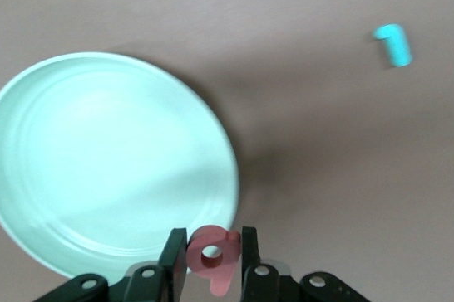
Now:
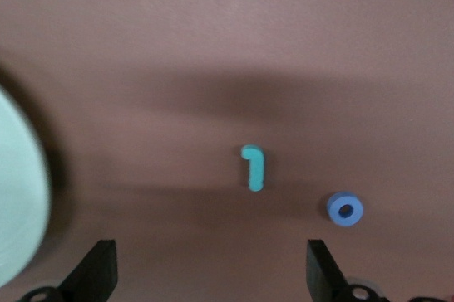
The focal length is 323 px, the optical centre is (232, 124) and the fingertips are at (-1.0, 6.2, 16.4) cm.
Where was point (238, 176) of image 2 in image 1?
[380, 61]
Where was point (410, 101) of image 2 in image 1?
out of view
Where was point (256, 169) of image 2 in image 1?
[398, 43]
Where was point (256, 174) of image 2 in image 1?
[400, 48]
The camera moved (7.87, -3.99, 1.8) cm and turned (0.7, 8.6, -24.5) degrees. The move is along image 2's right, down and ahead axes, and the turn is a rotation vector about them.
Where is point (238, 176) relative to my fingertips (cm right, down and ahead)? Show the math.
In image 1: (380, 61)
Lens distortion: small
Corrected for the turn = (380, 61) rotated by (-0.7, -8.6, 24.5) degrees = (337, 122)
Shift in x = 337 - 238 = 99 px
Pixels from centre = 337 - 232 = 105 px
Depth = (focal length * move right - pixels from centre * move ahead) / shift = (323 * 7.87 - 105 * 1.8) / 99 = (2542.01 - 189) / 99 = 2353.01 / 99 = 23.8 cm
Right of the camera = (x - centre x) * depth / focal length = (238 - 232) * 23.8 / 323 = 0.4 cm
Down from the camera = (y - centre y) * depth / focal length = (176 - 124) * 23.8 / 323 = 3.8 cm
Offset = (right, down, depth) - fingertips = (0.4, 3.8, 23.8) - (-1.0, 6.2, 16.4) = (1.4, -2.4, 7.4) cm
Between the fingers? no
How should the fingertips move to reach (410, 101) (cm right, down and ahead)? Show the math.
In image 1: out of view, so can't triangulate
Depth by eye: about 21.9 cm
Right of the camera = (x - centre x) * depth / focal length = (410 - 232) * 21.9 / 323 = 12.1 cm
Down from the camera = (y - centre y) * depth / focal length = (101 - 124) * 21.9 / 323 = -1.6 cm
Offset = (right, down, depth) - fingertips = (12.1, -1.6, 21.9) - (-1.0, 6.2, 16.4) = (13.1, -7.8, 5.5) cm
Between the fingers? no
